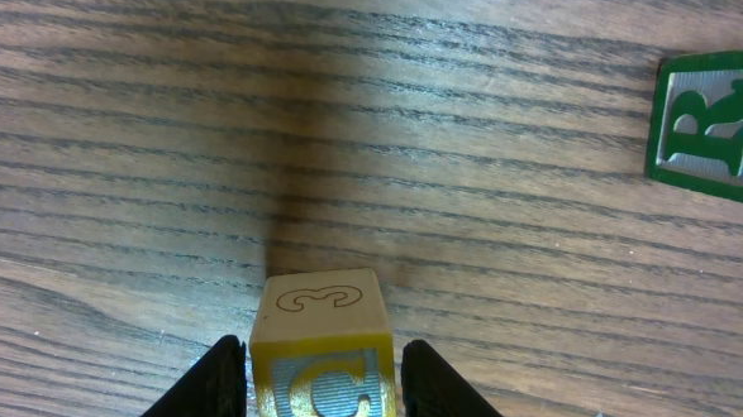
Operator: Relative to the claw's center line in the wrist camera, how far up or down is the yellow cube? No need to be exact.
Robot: 1 centimeter up
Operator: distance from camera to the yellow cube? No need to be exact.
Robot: 8 centimeters
